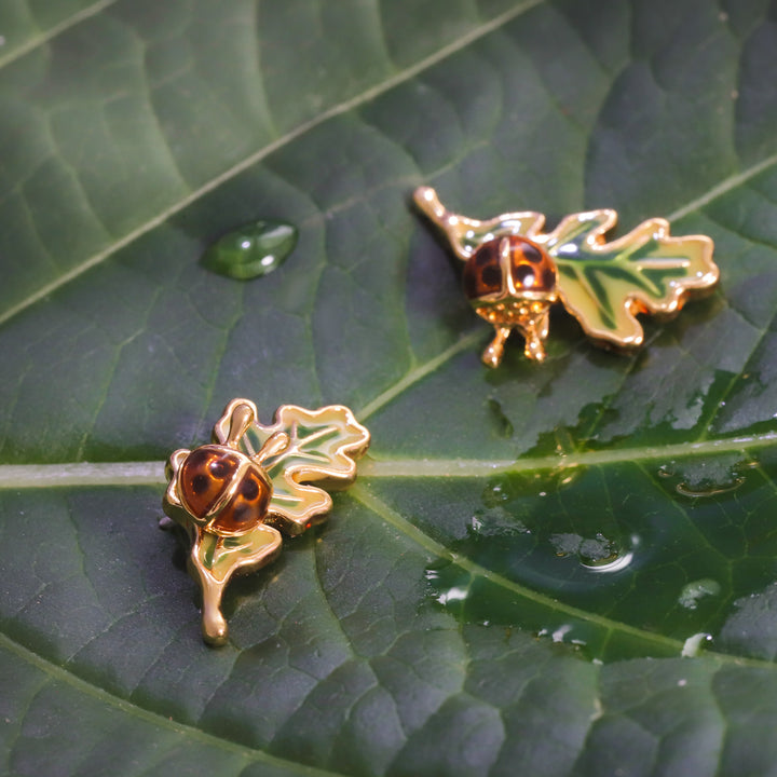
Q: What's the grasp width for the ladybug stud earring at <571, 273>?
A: 0.3 in
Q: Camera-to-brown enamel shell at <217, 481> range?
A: 3.4 in
